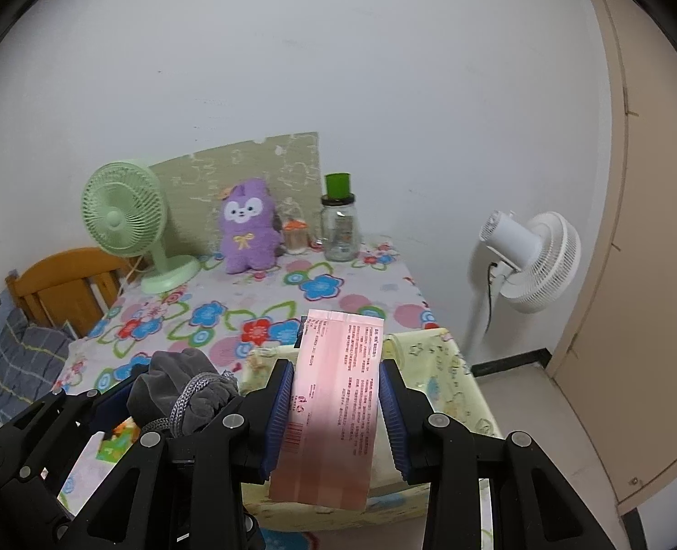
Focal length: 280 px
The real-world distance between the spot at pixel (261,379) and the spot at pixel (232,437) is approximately 7.2 inches.
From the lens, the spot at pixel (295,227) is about 23.9 inches away.
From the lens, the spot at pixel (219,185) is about 25.3 inches away.
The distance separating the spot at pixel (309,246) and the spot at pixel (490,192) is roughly 21.1 inches.
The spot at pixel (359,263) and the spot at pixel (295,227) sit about 6.3 inches from each other.
